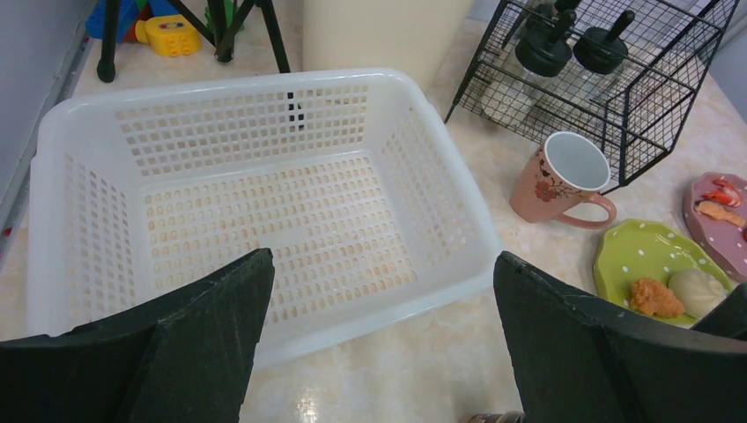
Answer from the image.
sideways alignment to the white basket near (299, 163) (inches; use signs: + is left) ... 3.8
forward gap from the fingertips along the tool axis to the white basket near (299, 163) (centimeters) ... 25.8
